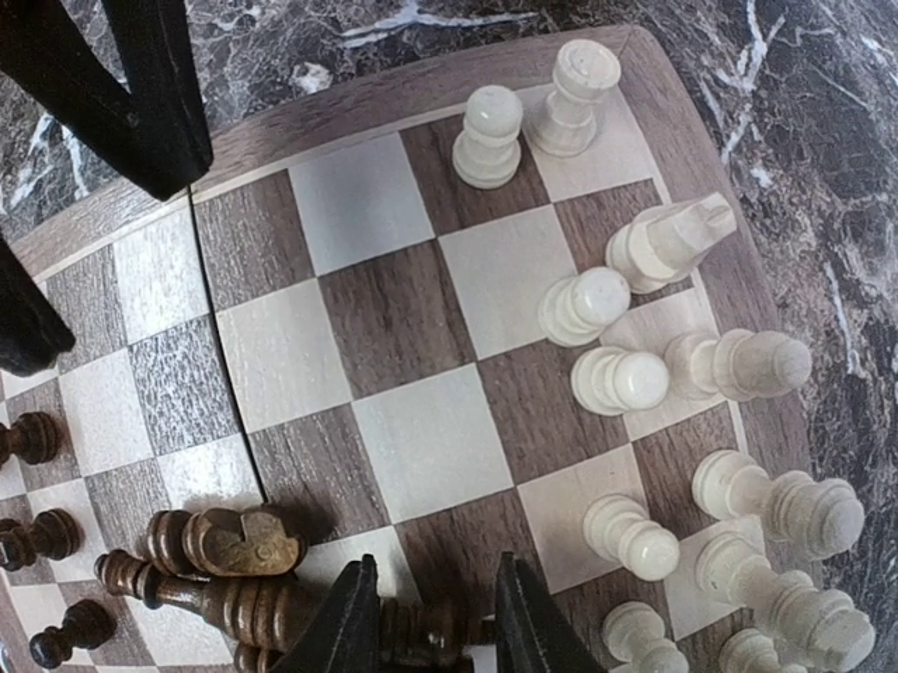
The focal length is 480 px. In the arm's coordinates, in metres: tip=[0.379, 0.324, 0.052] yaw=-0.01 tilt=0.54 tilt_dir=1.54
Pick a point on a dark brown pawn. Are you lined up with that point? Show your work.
Dark brown pawn: pixel (32, 438)
Going straight down, the gripper lands at: (437, 561)
Offset right in the picture ≈ -0.115 m
Offset up in the picture ≈ 0.025 m
Picture right, in the arm's axes = (cos(yaw), sin(yaw)) = (cos(-0.01), sin(-0.01)) = (1.000, -0.010)
Picture up, in the arm's axes = (-sin(yaw), cos(yaw)) = (0.010, 1.000)
Move = offset right · picture right + offset up · picture up = -0.115 · (1.000, -0.010) + 0.025 · (0.010, 1.000) = (-0.115, 0.026) m
New position = tip + move = (0.379, 0.324) + (-0.115, 0.026) = (0.264, 0.350) m
Length of the move = √((-0.115)² + 0.026²) = 0.118 m
Lined up (within 0.02 m)? 0.118 ≥ 0.02, so no
